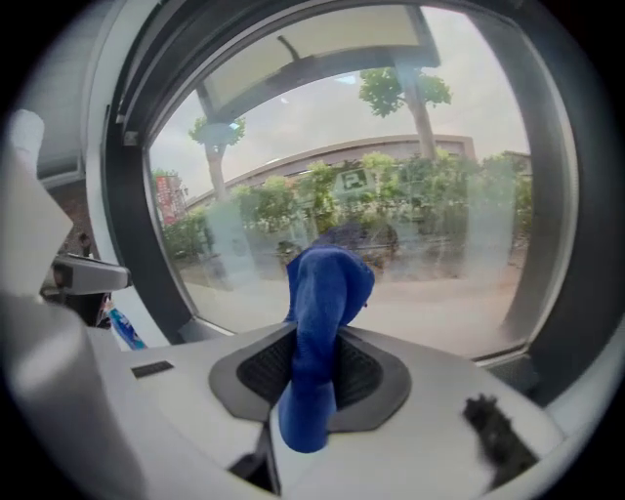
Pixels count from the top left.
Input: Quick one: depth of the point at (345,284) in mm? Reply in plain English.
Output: 98 mm or so.
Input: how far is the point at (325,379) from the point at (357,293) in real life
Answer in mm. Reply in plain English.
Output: My estimate is 64 mm.
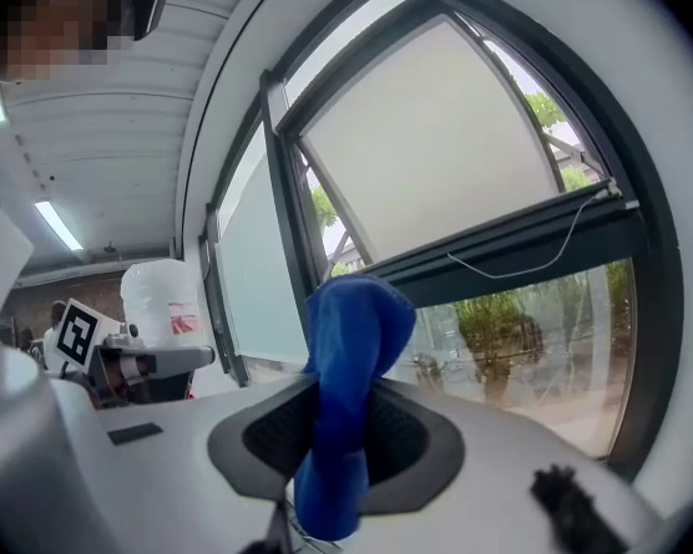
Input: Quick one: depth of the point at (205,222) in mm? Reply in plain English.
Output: 2232 mm or so.
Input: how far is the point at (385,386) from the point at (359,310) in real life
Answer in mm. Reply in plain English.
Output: My estimate is 39 mm.
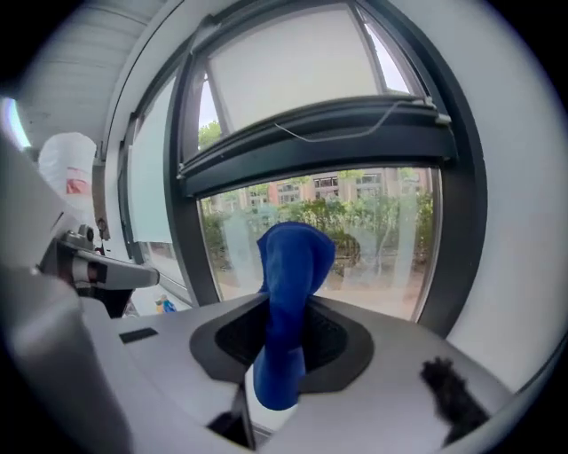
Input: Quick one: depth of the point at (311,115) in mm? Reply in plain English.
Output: 224 mm or so.
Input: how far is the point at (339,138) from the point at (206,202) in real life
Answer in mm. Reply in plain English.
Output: My estimate is 577 mm.
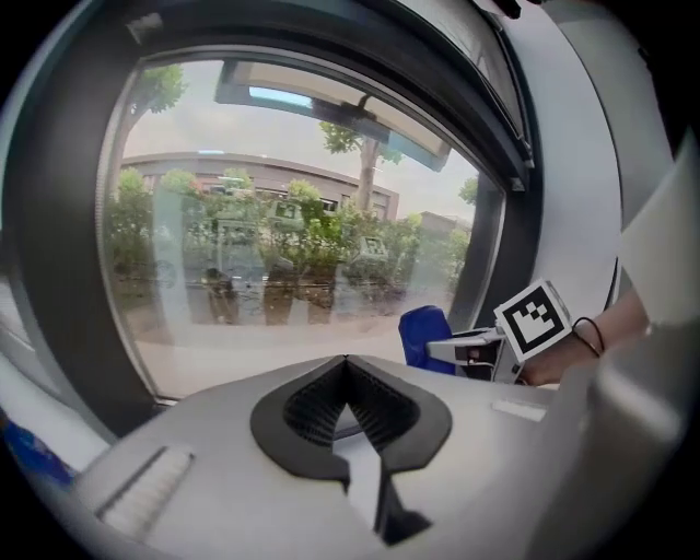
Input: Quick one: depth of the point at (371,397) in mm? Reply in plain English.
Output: 79 mm or so.
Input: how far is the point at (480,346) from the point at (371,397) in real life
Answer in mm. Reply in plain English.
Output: My estimate is 172 mm.
